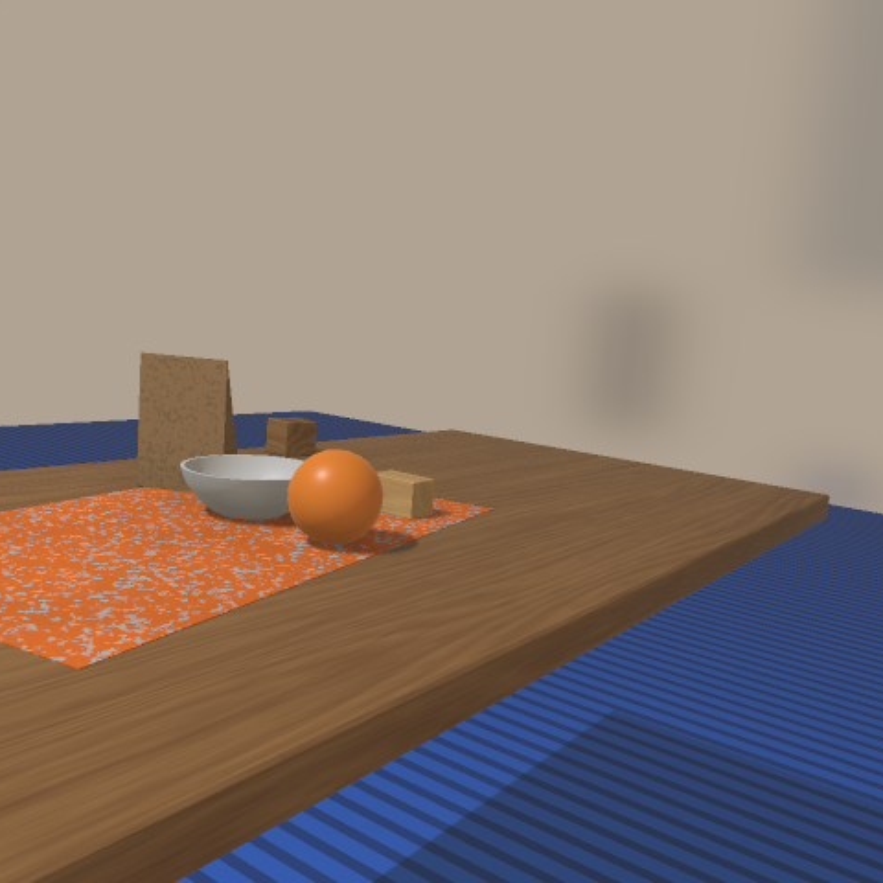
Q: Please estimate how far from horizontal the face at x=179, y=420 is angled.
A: 90°
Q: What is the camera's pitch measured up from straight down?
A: 82°
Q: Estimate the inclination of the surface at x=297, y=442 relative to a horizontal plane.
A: 90°
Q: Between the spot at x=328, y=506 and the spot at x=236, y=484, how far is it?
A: 9.1 cm
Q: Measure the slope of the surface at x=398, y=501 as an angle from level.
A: 90°
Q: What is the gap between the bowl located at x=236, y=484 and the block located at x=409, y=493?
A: 4.4 cm
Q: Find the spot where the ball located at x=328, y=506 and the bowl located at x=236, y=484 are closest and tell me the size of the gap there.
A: 1.7 cm
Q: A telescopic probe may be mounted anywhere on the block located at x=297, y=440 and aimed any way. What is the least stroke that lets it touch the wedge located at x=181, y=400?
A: 17.6 cm
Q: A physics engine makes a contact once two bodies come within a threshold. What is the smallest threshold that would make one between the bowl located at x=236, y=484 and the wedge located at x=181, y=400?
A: 0.6 cm
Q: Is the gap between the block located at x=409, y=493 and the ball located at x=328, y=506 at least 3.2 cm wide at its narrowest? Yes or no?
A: yes
